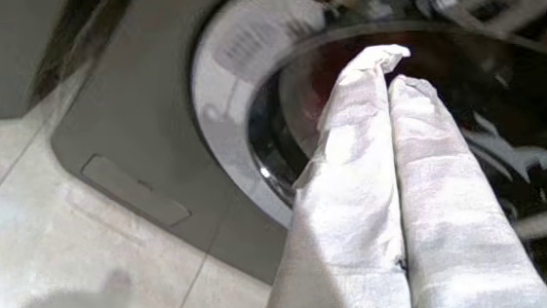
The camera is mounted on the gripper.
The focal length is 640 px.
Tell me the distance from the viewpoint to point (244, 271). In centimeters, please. approximately 109.3 cm
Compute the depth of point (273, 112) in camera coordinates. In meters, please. approximately 0.643 m
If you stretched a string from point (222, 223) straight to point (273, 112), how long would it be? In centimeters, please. approximately 33.4 cm
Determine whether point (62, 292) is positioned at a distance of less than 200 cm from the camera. yes
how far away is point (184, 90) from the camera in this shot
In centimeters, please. approximately 65.0 cm
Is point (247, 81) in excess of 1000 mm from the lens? no
